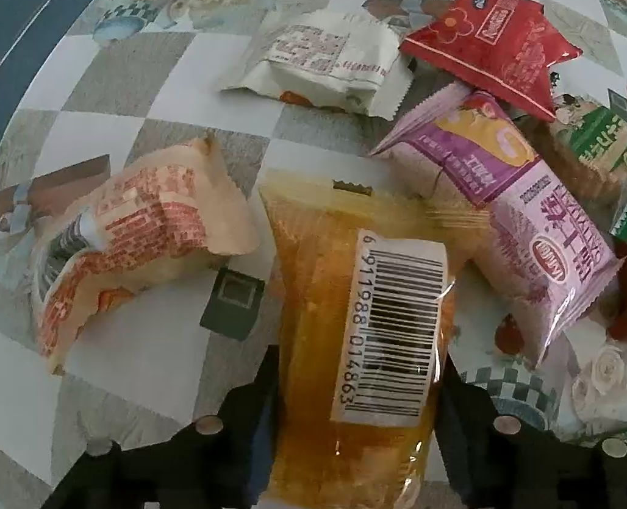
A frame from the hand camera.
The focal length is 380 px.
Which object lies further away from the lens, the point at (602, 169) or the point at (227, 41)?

point at (227, 41)

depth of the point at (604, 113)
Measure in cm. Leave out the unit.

12.6

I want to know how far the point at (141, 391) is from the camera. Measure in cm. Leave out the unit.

13.0

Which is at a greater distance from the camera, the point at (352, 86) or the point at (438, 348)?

point at (352, 86)

